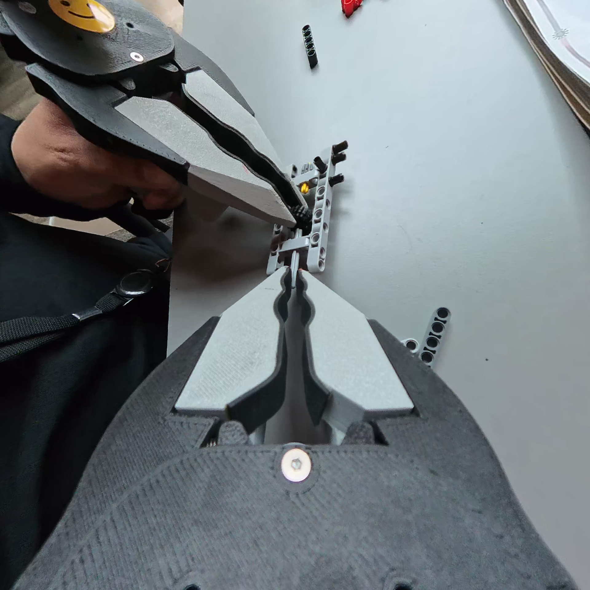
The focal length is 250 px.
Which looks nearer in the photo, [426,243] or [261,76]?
[426,243]

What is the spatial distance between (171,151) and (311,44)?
0.178 m

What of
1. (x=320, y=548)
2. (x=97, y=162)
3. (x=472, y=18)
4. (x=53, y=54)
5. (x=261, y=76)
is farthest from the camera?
(x=261, y=76)

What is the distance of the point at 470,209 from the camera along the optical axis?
14.1 centimetres

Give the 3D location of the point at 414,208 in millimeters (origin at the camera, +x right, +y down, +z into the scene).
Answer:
(73, -53, 152)

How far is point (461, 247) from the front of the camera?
137mm

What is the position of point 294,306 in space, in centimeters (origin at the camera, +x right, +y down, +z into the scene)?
(-0.1, 0.8, 16.2)

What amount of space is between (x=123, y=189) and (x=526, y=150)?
10.32 inches

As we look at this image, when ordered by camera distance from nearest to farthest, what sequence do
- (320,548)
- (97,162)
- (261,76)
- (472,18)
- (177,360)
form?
(320,548), (177,360), (97,162), (472,18), (261,76)

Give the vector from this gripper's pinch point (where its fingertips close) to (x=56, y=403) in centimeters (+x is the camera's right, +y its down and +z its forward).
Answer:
(-15.0, 8.2, 0.4)

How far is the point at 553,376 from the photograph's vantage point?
111 millimetres

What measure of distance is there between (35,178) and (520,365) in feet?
1.001

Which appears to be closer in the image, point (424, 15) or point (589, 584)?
point (589, 584)

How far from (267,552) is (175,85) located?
0.206 m

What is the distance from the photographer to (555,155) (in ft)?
0.436

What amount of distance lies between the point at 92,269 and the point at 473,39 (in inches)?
12.81

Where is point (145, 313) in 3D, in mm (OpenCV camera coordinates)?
(-127, 16, 210)

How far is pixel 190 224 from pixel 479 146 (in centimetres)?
21.2

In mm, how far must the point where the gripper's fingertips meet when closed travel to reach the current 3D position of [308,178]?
64

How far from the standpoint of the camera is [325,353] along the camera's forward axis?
0.081 meters

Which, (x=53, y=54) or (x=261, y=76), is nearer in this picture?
(x=53, y=54)

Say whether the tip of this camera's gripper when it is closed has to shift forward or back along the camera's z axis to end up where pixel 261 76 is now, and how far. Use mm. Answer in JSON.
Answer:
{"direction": "forward", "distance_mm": 77}

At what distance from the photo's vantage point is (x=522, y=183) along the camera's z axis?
135 millimetres

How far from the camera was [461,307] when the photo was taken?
130 millimetres

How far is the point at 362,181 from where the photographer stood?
0.168 meters

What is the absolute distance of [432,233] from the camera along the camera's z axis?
0.474 ft

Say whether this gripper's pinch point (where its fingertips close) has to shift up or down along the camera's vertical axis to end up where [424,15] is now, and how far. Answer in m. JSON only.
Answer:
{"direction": "up", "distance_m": 0.195}
